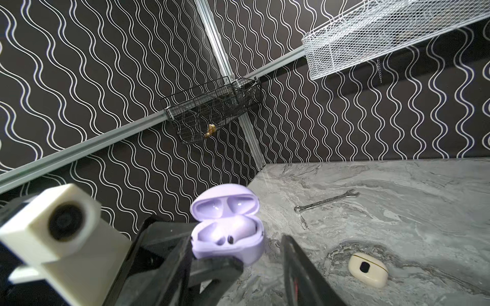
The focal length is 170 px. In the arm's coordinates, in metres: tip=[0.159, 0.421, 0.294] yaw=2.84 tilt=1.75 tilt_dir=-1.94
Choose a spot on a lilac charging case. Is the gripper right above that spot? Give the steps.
Lilac charging case: at (225, 207)
Spot straight below the gripper: below the image
Offset right in the image ≈ -0.003 m
Offset up in the image ≈ 0.024 m
Image right, in the arm's axes = (cos(yaw), sin(yaw)) = (cos(2.84), sin(2.84)) = (-0.955, 0.297)
Image up, in the arm's axes = (-sin(yaw), cos(yaw)) = (-0.297, -0.955)
Move = offset right · image right + offset up · image up = -0.003 · (-0.955, 0.297) + 0.024 · (-0.297, -0.955) = (-0.004, -0.024) m
Goal = tip + move = (0.159, 0.421) + (-0.004, -0.024) = (0.155, 0.397) m
Distance to move = √((-0.004)² + (-0.024)²) = 0.024 m
Lined up (within 0.02 m)? 0.024 ≥ 0.02, so no
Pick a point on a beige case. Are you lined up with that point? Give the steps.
Beige case: at (368, 269)
Spot straight below the gripper: below the image
Offset right in the image ≈ 0.138 m
Offset up in the image ≈ 0.150 m
Image right, in the arm's axes = (cos(yaw), sin(yaw)) = (cos(2.84), sin(2.84)) = (-0.955, 0.297)
Image up, in the arm's axes = (-sin(yaw), cos(yaw)) = (-0.297, -0.955)
Move = offset right · image right + offset up · image up = 0.138 · (-0.955, 0.297) + 0.150 · (-0.297, -0.955) = (-0.176, -0.102) m
Goal = tip + move = (0.159, 0.421) + (-0.176, -0.102) = (-0.017, 0.319) m
Distance to move = √((-0.176)² + (-0.102)²) = 0.203 m
Lined up (within 0.02 m)? 0.203 ≥ 0.02, so no
